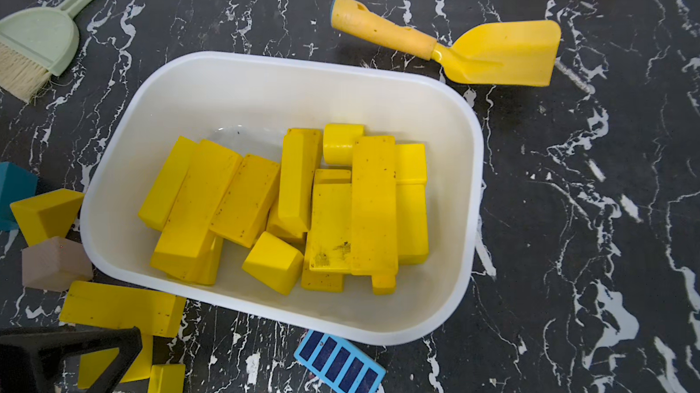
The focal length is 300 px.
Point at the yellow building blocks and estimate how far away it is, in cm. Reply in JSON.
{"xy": [373, 200], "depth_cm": 19.6}
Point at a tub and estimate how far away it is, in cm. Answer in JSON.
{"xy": [287, 63], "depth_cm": 21.1}
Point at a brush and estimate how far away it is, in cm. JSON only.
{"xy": [39, 35], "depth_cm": 32.9}
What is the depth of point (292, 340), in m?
0.219
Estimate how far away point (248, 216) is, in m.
0.201
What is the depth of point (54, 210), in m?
0.248
